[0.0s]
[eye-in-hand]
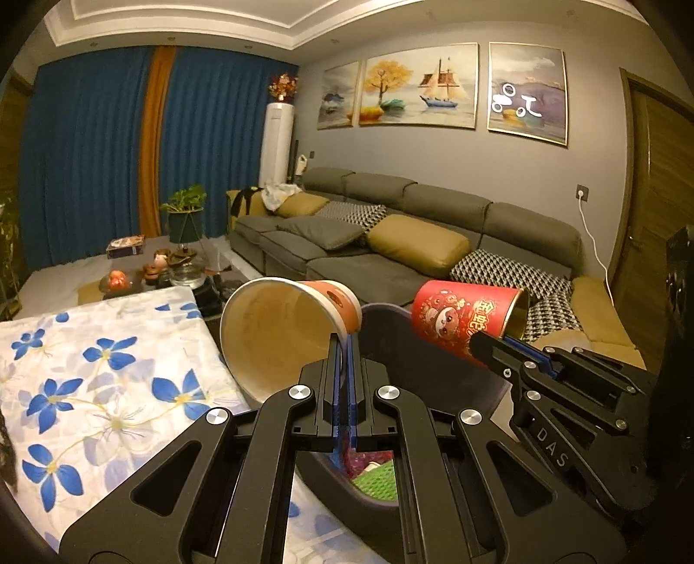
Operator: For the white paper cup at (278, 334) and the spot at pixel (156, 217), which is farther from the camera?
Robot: The spot at pixel (156, 217)
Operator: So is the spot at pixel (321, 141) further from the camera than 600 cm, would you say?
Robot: No
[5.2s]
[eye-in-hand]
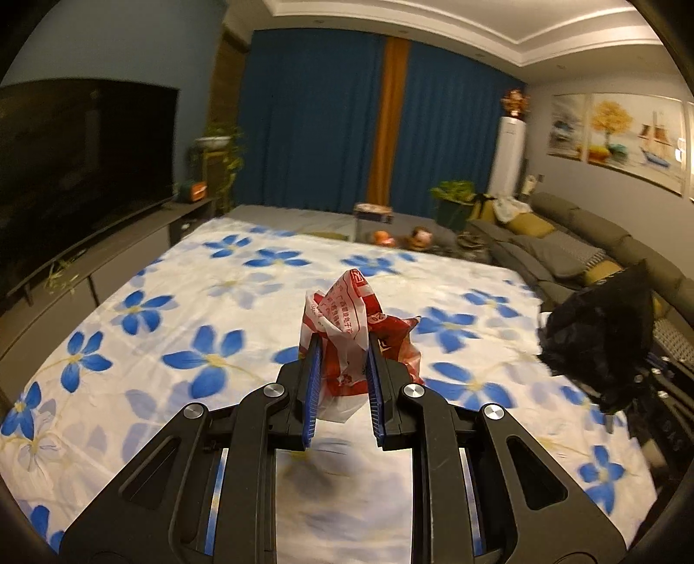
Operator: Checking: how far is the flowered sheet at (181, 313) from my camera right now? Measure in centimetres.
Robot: About 29.5 cm
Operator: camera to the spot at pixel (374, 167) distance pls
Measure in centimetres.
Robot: About 301.1 cm
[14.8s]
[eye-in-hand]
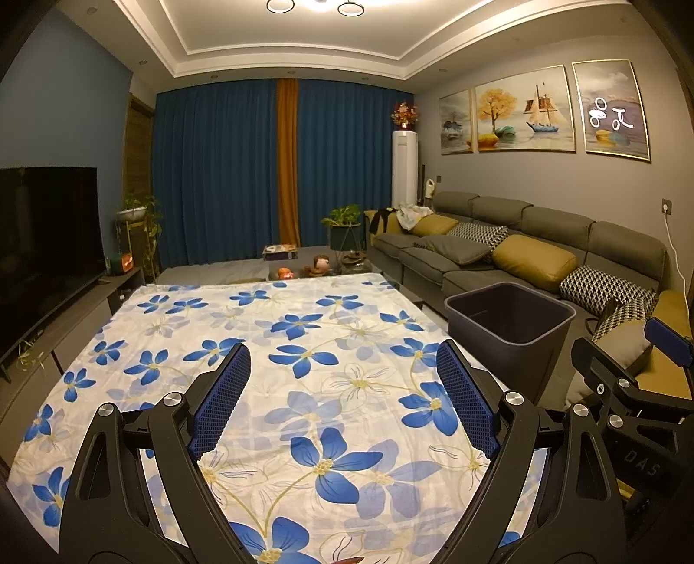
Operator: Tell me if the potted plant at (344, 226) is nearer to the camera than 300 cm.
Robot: Yes
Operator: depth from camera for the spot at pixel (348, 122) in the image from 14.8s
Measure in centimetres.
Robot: About 315.7 cm
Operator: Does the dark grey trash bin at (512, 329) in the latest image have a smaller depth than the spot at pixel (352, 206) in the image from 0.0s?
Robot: Yes
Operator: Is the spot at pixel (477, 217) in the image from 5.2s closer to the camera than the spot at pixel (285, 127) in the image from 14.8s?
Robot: Yes
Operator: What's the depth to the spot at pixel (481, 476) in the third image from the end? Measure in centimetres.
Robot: About 4.1 cm
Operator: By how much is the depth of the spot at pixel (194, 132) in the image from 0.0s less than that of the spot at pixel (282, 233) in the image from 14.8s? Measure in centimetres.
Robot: 101.4 cm
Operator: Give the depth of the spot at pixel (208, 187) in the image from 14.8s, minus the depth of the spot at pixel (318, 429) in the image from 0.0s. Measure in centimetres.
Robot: 283.3 cm
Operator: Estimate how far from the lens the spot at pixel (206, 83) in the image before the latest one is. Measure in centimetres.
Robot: About 174.7 cm
